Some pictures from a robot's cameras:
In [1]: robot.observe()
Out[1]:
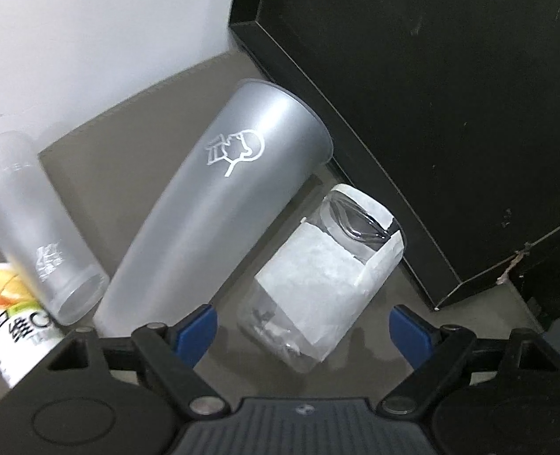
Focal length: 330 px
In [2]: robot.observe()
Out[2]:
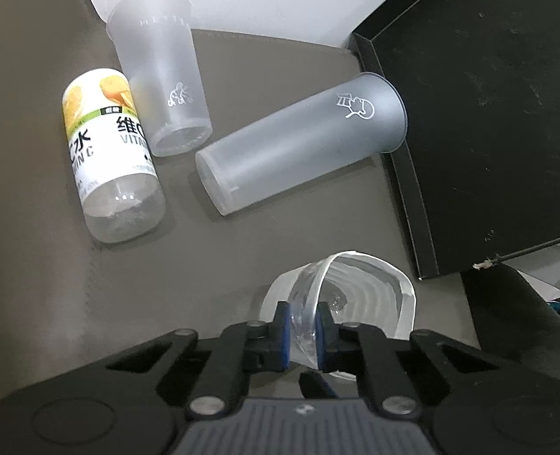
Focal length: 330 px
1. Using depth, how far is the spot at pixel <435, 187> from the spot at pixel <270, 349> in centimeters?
29.4
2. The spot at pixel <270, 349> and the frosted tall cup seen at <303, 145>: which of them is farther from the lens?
frosted tall cup seen at <303, 145>
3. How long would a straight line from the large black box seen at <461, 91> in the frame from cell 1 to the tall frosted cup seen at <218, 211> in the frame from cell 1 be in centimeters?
16.5
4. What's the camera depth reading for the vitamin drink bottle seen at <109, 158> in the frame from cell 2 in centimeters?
19.5
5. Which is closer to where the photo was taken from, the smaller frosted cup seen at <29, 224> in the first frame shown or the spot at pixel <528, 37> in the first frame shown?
spot at pixel <528, 37> in the first frame shown
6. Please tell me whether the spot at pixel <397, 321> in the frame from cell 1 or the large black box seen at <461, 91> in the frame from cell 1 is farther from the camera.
large black box seen at <461, 91> in the frame from cell 1
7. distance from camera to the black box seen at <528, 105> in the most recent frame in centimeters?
22.7
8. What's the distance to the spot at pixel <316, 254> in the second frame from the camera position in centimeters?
28.3
